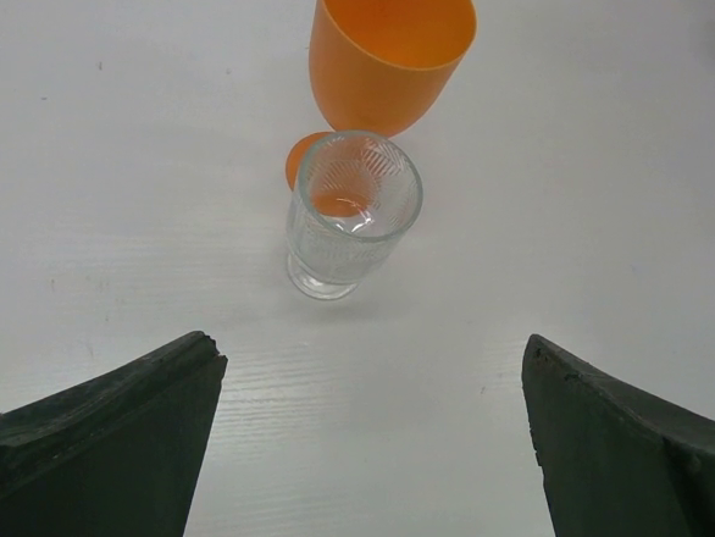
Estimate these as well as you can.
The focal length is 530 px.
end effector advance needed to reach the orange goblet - 22.4 cm
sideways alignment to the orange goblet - 0.7 cm right
